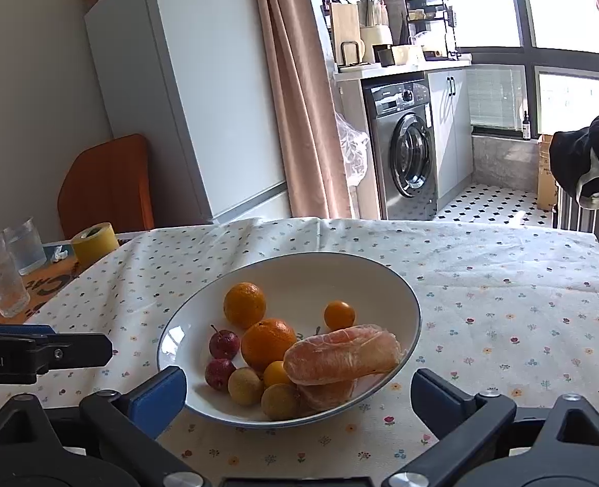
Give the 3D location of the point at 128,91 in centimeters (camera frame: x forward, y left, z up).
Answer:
(112.7, 56.6, 52.1)

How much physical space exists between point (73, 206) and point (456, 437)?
1.44 metres

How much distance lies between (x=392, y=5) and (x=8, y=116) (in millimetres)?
2528

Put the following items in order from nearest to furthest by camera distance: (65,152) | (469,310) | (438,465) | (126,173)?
(438,465) → (469,310) → (126,173) → (65,152)

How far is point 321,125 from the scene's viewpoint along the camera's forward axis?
1.31 m

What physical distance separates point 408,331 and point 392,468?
0.10 metres

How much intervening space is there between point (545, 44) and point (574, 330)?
100.78 inches

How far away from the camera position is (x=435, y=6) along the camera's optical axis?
86.99 inches

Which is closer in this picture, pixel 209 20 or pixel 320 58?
pixel 209 20

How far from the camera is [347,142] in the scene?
1.48 metres

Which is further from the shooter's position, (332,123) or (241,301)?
(332,123)

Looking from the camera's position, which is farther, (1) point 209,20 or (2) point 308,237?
(1) point 209,20

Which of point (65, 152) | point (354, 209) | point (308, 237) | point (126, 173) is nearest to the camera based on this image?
point (308, 237)

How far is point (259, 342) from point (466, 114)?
8.501 ft

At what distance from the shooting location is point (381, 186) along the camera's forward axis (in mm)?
1735

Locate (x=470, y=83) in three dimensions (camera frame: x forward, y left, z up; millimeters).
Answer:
(2412, -1224, 1182)

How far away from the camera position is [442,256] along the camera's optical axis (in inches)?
16.00

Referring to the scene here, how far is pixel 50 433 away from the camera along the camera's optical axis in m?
0.06

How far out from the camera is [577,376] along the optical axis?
21.6 cm

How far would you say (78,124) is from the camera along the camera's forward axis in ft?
4.04

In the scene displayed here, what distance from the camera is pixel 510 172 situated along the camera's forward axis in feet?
8.00

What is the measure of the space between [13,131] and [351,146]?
1.29 meters

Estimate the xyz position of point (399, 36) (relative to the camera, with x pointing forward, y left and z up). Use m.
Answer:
(2.480, -0.727, 1.540)
